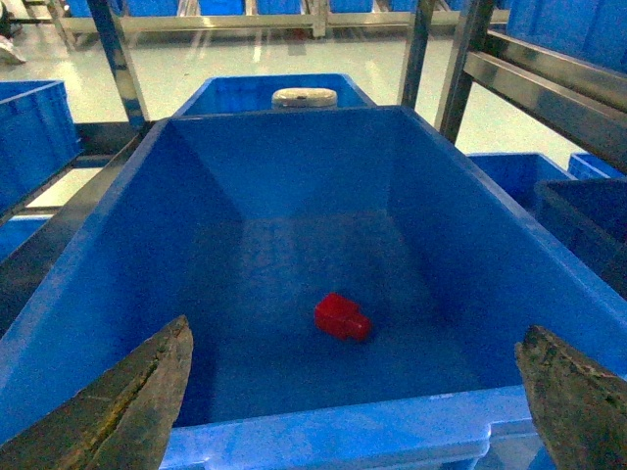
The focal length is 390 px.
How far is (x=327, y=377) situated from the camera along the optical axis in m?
0.390

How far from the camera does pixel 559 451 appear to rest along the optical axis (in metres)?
0.083

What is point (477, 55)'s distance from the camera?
839 mm

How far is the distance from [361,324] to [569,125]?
45.9cm

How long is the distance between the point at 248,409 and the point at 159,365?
317 millimetres

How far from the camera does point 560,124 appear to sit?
60.5 centimetres

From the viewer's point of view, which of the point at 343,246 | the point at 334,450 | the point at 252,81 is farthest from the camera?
the point at 252,81

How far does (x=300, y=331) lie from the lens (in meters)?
0.441

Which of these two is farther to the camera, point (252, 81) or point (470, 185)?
point (252, 81)

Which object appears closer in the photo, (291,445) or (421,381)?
(291,445)

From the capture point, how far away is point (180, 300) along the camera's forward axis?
0.484 metres

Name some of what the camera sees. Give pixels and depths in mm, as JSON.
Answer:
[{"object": "red block", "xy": [342, 317], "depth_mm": 412}]

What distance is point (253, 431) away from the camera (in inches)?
6.44

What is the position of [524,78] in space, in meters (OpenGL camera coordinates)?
(0.357, 0.292, -0.686)

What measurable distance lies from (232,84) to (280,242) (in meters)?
0.542

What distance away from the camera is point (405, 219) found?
1.882 feet

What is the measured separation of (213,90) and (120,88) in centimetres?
20.9

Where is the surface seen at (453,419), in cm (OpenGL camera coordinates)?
(5.7, -7.6, -16.9)
